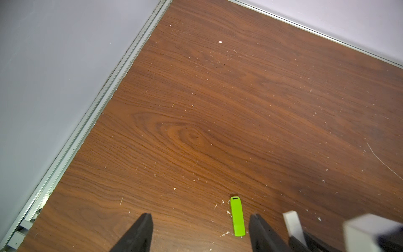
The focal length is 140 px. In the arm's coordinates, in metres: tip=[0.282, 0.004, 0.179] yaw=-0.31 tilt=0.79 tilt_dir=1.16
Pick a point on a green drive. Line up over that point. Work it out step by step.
Green drive: pixel (237, 215)
Spot straight below the gripper: (192, 193)
Offset right in the picture ≈ 0.078 m
Offset up in the picture ≈ -0.033 m
Picture right, in the arm's axes = (cos(yaw), sin(yaw)) = (cos(-0.31), sin(-0.31)) = (0.952, -0.305)
Picture up, in the arm's axes = (-sin(yaw), cos(yaw)) = (0.305, 0.952)
Move = offset right * picture right + offset up * picture up = 0.078 * (0.952, -0.305) + (-0.033) * (0.305, 0.952) = (0.064, -0.055) m
New position = tip + move = (0.282, 0.004) + (0.064, -0.055) = (0.346, -0.051) m
Distance to move = sqrt(0.064^2 + (-0.055)^2) = 0.084 m
Already lined up (within 0.02 m)? 0.084 >= 0.02, so no
